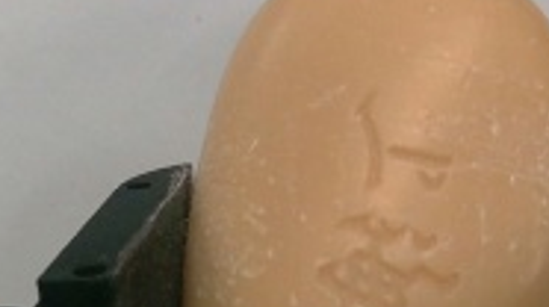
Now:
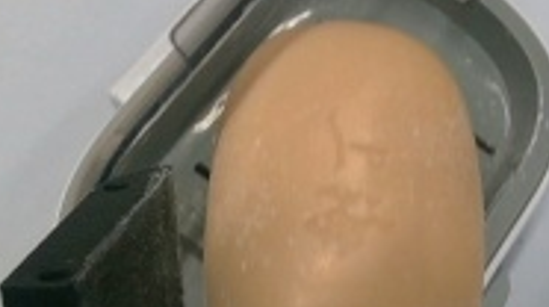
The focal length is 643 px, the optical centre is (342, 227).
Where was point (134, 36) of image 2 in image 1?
out of view
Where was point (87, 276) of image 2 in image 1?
on the gripper
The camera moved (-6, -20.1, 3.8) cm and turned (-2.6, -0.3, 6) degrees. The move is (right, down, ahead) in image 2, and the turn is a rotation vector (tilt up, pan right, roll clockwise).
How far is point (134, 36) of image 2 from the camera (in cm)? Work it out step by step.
Same point in image 1: out of view, so can't triangulate
Depth by eye ≈ 20.7 cm
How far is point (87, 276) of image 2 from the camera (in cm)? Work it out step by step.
Same point in image 1: it moves with the camera, so can't triangulate
Depth by eye ≈ 7.3 cm
